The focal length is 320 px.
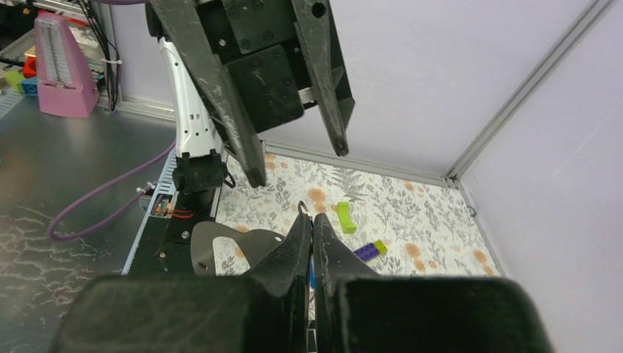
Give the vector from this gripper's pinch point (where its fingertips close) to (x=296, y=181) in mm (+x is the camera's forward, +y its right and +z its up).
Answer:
(650, -44, 16)

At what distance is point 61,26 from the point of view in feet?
2.034

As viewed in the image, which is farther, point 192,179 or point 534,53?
point 534,53

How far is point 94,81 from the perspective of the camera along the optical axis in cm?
75.2

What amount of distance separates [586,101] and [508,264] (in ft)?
1.380

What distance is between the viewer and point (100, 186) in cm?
62.2

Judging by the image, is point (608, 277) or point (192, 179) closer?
point (192, 179)

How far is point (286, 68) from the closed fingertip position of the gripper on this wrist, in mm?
100

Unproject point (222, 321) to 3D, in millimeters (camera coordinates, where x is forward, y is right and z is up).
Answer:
(31, -9, -14)

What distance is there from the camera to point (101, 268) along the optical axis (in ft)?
1.703

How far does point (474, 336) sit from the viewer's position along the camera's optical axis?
3.0 cm

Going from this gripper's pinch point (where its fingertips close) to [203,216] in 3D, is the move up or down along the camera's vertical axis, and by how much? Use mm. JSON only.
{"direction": "down", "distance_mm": 55}

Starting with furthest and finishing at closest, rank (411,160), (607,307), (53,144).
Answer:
(411,160) > (53,144) > (607,307)

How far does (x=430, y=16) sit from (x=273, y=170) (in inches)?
19.89

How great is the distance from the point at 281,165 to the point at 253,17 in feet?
2.108

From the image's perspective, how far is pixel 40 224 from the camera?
538mm

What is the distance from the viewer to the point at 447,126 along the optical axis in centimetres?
92.6

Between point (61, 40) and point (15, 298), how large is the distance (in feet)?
1.610

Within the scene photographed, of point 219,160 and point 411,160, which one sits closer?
point 219,160

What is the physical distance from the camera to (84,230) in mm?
553

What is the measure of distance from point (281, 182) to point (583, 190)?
2.168 ft

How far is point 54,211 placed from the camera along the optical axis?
1.841 ft

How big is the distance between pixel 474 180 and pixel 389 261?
0.457 metres

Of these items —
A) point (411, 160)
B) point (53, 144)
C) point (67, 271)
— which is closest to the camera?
point (67, 271)

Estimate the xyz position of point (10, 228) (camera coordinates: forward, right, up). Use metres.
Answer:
(0.520, -0.502, -0.079)

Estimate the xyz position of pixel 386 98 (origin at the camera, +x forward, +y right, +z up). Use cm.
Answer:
(85.1, 19.4, 22.0)

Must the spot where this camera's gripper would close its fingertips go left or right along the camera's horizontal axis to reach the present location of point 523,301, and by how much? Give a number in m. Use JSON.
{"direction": "right", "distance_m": 0.022}
